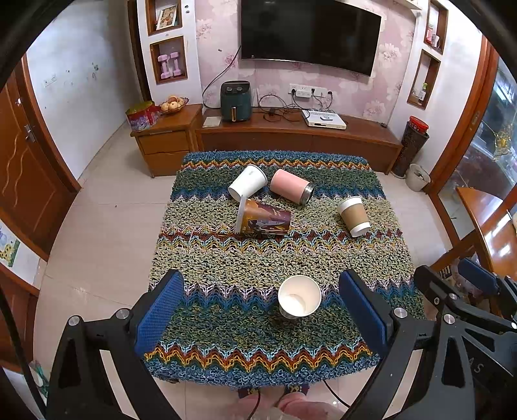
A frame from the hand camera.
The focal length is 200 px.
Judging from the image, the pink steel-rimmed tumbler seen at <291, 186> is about one hundred eight millimetres long.
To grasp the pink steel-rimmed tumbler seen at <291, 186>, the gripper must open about sixty-five millimetres.
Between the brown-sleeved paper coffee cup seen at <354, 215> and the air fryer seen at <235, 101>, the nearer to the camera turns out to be the brown-sleeved paper coffee cup.
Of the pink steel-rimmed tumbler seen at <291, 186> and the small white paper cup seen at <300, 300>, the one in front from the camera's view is the small white paper cup.
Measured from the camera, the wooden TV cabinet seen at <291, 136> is one thousand three hundred fifty-two millimetres away.
